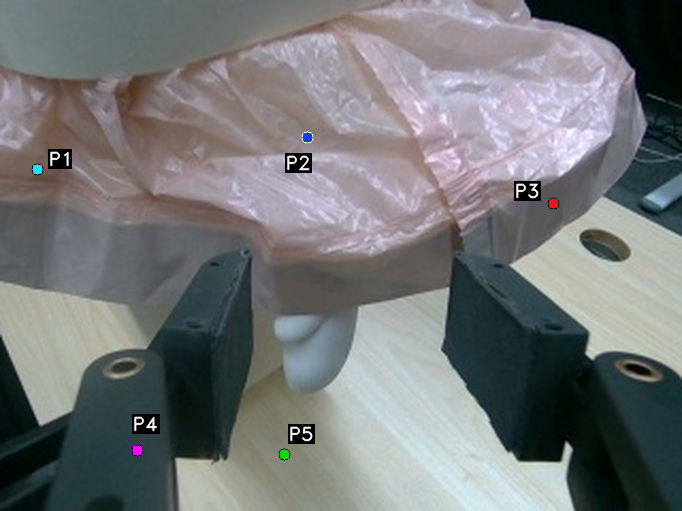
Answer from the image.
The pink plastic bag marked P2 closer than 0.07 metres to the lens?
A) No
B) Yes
A
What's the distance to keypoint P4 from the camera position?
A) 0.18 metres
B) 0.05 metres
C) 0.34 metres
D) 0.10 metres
B
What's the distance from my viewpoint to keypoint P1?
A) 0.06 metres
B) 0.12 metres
B
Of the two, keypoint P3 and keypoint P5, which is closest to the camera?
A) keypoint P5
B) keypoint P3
B
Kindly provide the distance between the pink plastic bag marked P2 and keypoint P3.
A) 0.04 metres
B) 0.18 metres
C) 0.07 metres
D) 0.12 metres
C
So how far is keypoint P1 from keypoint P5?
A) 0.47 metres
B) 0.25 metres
B
